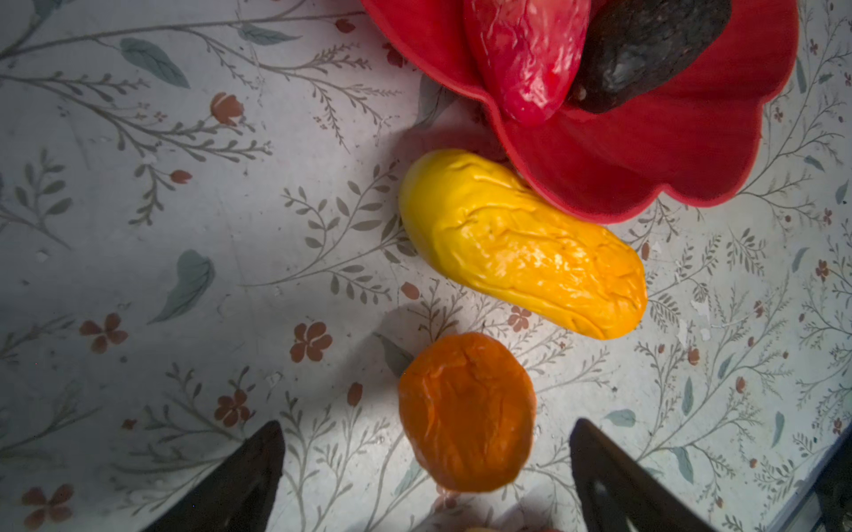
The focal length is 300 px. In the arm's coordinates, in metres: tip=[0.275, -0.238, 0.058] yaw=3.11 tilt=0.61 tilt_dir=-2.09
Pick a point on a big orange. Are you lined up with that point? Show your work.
Big orange: at (466, 386)
Going straight down, the gripper lands at: (409, 416)
Error right in the picture ≈ 0.020 m
Error up in the picture ≈ 0.011 m
Picture right, in the arm's axes = (cos(yaw), sin(yaw)) = (cos(3.11), sin(3.11)) = (-1.000, 0.032)
Picture up, in the arm's axes = (-sin(yaw), cos(yaw)) = (-0.032, -1.000)
Move = error right × picture right + error up × picture up = 0.020 × (-1.000, 0.032) + 0.011 × (-0.032, -1.000) = (-0.020, -0.010) m
New position = tip + move = (0.275, -0.238) + (-0.020, -0.010) = (0.255, -0.248) m
Length of the move = √((-0.020)² + (-0.010)²) = 0.022 m
Lined up (within 0.02 m)? 0.022 ≥ 0.02, so no
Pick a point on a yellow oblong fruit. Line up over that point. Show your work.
Yellow oblong fruit: at (483, 228)
Going straight down, the gripper lands at: (409, 416)
Error right in the picture ≈ 0.023 m
Error up in the picture ≈ 0.064 m
Picture right, in the arm's axes = (cos(yaw), sin(yaw)) = (cos(3.11), sin(3.11)) = (-1.000, 0.032)
Picture up, in the arm's axes = (-sin(yaw), cos(yaw)) = (-0.032, -1.000)
Move = error right × picture right + error up × picture up = 0.023 × (-1.000, 0.032) + 0.064 × (-0.032, -1.000) = (-0.025, -0.063) m
New position = tip + move = (0.275, -0.238) + (-0.025, -0.063) = (0.250, -0.301) m
Length of the move = √((-0.025)² + (-0.063)²) = 0.068 m
Lined up before the move (within 0.02 m)? 0.068 ≥ 0.02, so no
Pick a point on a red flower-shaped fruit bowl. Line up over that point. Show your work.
Red flower-shaped fruit bowl: at (676, 142)
Going straight down, the gripper lands at: (409, 416)
Error right in the picture ≈ 0.142 m
Error up in the picture ≈ 0.115 m
Picture right, in the arm's axes = (cos(yaw), sin(yaw)) = (cos(3.11), sin(3.11)) = (-1.000, 0.032)
Picture up, in the arm's axes = (-sin(yaw), cos(yaw)) = (-0.032, -1.000)
Move = error right × picture right + error up × picture up = 0.142 × (-1.000, 0.032) + 0.115 × (-0.032, -1.000) = (-0.146, -0.110) m
New position = tip + move = (0.275, -0.238) + (-0.146, -0.110) = (0.129, -0.348) m
Length of the move = √((-0.146)² + (-0.110)²) = 0.183 m
Lined up before the move (within 0.02 m)? 0.183 ≥ 0.02, so no
